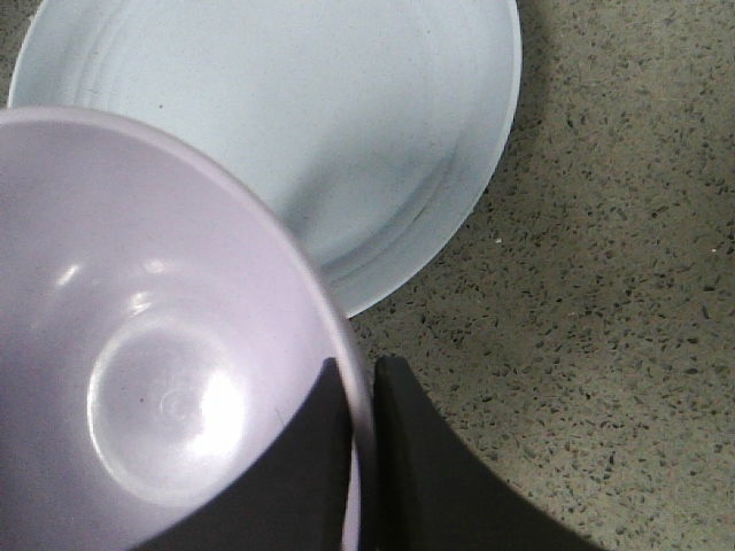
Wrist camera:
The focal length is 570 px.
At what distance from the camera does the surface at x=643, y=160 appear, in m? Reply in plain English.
The picture puts the surface at x=643, y=160 at a depth of 0.221 m.

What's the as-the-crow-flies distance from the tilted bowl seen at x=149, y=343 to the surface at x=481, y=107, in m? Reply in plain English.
The distance separating the tilted bowl seen at x=149, y=343 and the surface at x=481, y=107 is roughly 0.143 m.

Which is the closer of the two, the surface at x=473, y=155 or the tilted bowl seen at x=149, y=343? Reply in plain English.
Out of the surface at x=473, y=155 and the tilted bowl seen at x=149, y=343, closest to the camera is the tilted bowl seen at x=149, y=343.

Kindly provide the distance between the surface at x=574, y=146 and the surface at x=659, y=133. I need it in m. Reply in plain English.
distance from the surface at x=574, y=146 to the surface at x=659, y=133 is roughly 0.032 m

